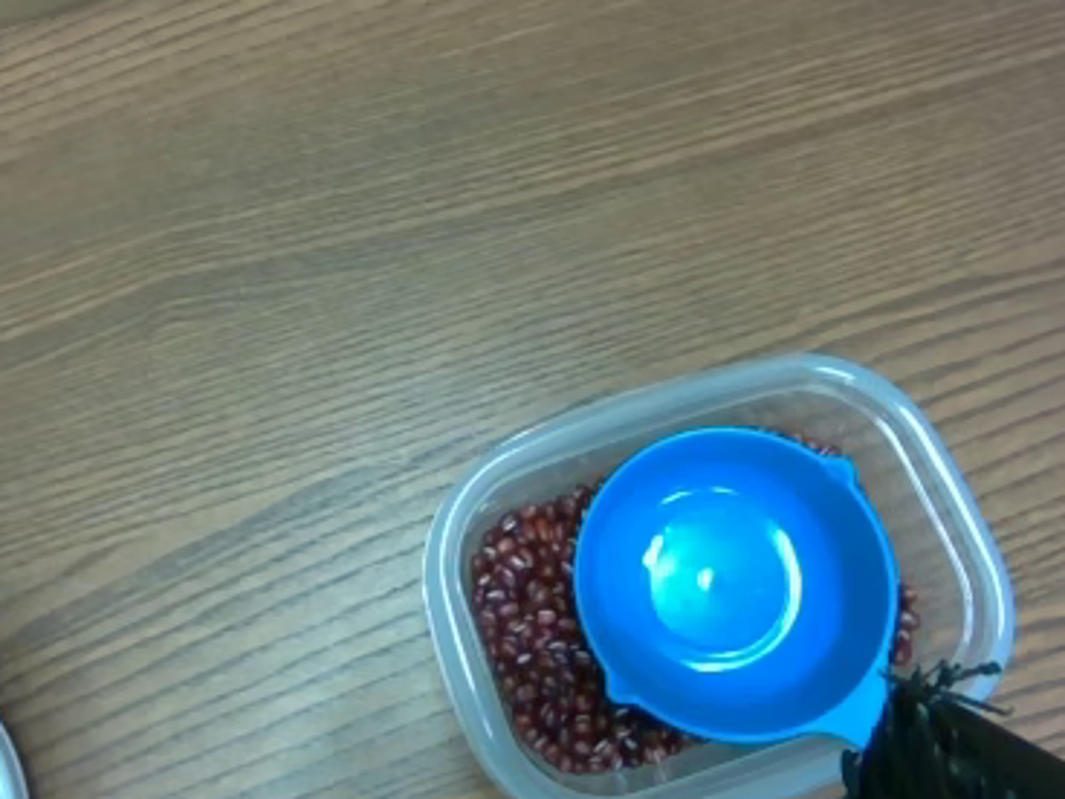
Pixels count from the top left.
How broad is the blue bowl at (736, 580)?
The physical width of the blue bowl at (736, 580) comes out to 8.7 centimetres.
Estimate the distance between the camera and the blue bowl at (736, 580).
The blue bowl at (736, 580) appears at a camera distance of 29.2 centimetres.
